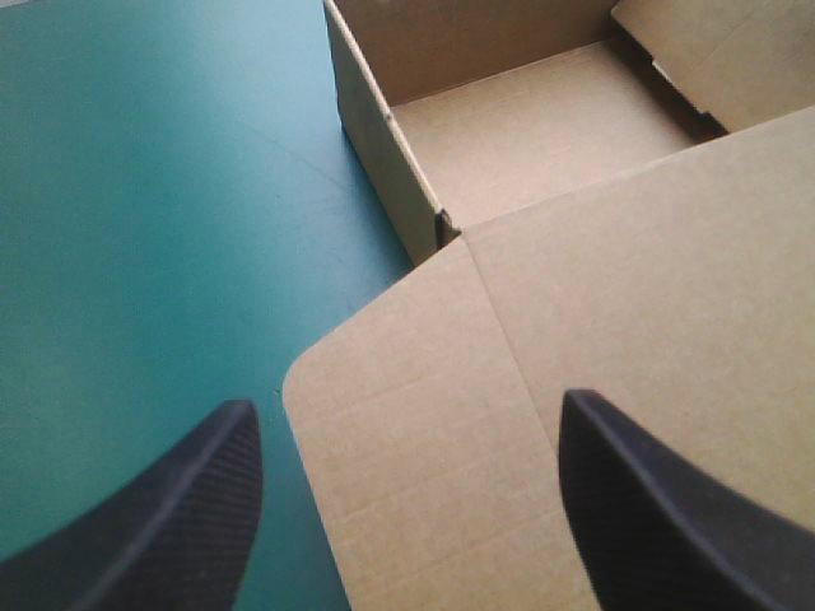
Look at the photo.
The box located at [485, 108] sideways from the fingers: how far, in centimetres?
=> 6 centimetres right.
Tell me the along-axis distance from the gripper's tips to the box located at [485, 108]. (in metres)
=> 0.35 metres.
